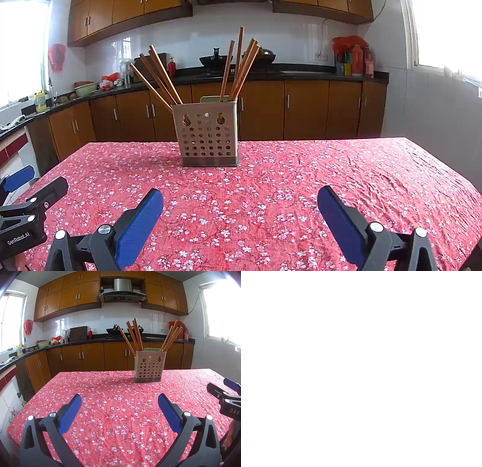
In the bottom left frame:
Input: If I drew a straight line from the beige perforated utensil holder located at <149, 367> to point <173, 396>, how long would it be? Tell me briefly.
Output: Roughly 16.1 cm.
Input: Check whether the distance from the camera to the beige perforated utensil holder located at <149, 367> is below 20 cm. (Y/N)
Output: N.
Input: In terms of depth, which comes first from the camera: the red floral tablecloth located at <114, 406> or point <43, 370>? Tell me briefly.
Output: Looks like the red floral tablecloth located at <114, 406>.
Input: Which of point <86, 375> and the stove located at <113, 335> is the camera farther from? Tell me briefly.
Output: The stove located at <113, 335> sits farther back.
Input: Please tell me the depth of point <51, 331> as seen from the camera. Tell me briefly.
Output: Looks like 170.5 cm.
